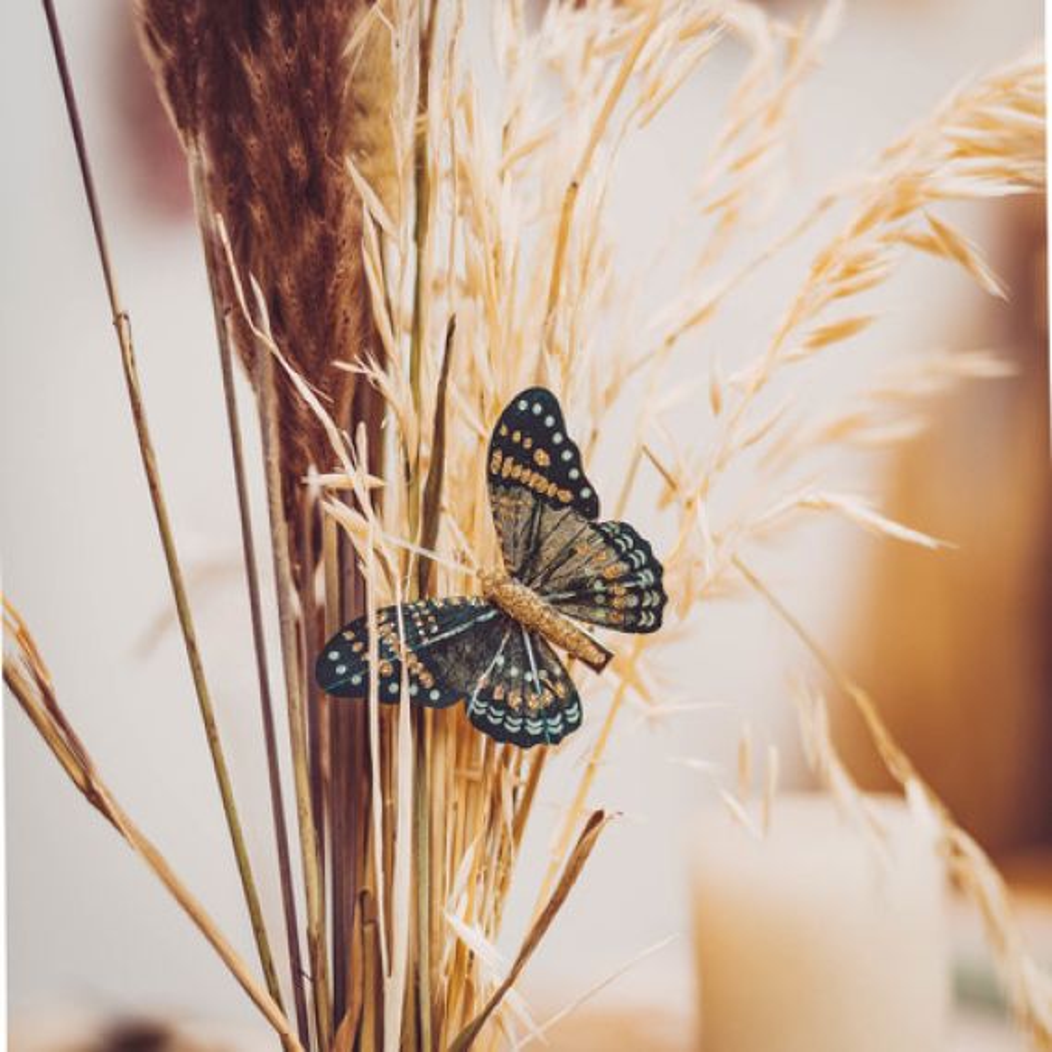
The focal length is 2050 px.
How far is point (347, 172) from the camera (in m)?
0.373
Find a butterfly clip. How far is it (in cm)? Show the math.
Location: (515, 598)
Endpoints: (430, 705), (593, 488)
Size in the image = sqrt((593 - 430)**2 + (705 - 488)**2) = 271 px
Physical size ~ 5.0 cm
Depth = focal length * physical size / size in the image = 2050 * 5.0 / 271 = 37.8 cm
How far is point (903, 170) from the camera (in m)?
0.379
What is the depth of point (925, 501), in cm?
39.0
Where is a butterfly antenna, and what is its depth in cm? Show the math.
Location: (425, 552)
Endpoints: (384, 536), (473, 567)
Size in the image = sqrt((473 - 384)**2 + (567 - 536)**2) = 94 px
Physical size ~ 1.7 cm
Depth = focal length * physical size / size in the image = 2050 * 1.7 / 94 = 37.1 cm
